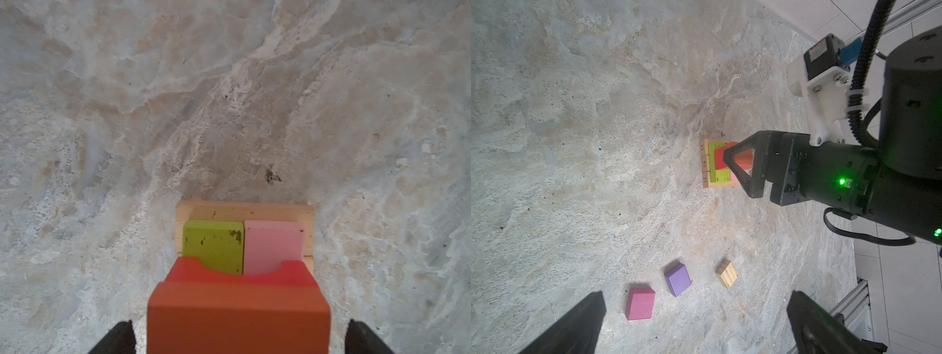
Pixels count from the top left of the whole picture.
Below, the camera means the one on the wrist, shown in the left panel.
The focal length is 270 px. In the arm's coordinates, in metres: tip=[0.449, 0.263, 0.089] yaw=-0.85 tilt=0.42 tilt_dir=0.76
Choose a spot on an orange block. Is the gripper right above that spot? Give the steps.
Orange block: at (239, 337)
Spot straight below the gripper: (236, 338)
Offset right in the picture: about 0.000 m
Offset up in the picture: about 0.004 m
Picture right, in the arm's axes = (cos(yaw), sin(yaw)) = (cos(-0.85), sin(-0.85)) = (0.660, -0.751)
Picture up, in the arm's axes = (-sin(yaw), cos(yaw)) = (0.751, 0.660)
Move = offset right * picture right + offset up * picture up = 0.000 * (0.660, -0.751) + 0.004 * (0.751, 0.660) = (0.003, 0.003) m
Target = tip + move = (0.449, 0.263) + (0.003, 0.003) = (0.452, 0.266) m
Length of the move = sqrt(0.003^2 + 0.003^2) = 0.004 m
Lined up (within 0.02 m)? 0.004 < 0.02, so yes
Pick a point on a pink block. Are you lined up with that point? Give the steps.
Pink block: at (273, 247)
Spot straight below the gripper: (236, 338)
Offset right in the picture: about 0.017 m
Offset up in the picture: about 0.020 m
Picture right, in the arm's axes = (cos(yaw), sin(yaw)) = (cos(-0.85), sin(-0.85)) = (0.660, -0.751)
Picture up, in the arm's axes = (-sin(yaw), cos(yaw)) = (0.751, 0.660)
Move = offset right * picture right + offset up * picture up = 0.017 * (0.660, -0.751) + 0.020 * (0.751, 0.660) = (0.026, 0.000) m
Target = tip + move = (0.449, 0.263) + (0.026, 0.000) = (0.475, 0.263) m
Length of the move = sqrt(0.026^2 + 0.000^2) = 0.026 m
Lined up (within 0.02 m)? 0.026 >= 0.02, so no
